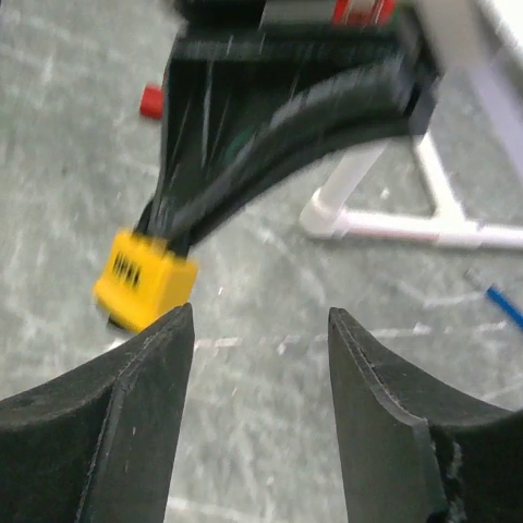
[request] Width of the lock please.
A: 1.7 inches
B: 1.0 inches
C: 2.8 inches
[reply] A
[request] What is the distance between the camera and the lock?
A: 8.2 inches
B: 3.8 inches
C: 1.7 inches
D: 17.8 inches
[reply] A
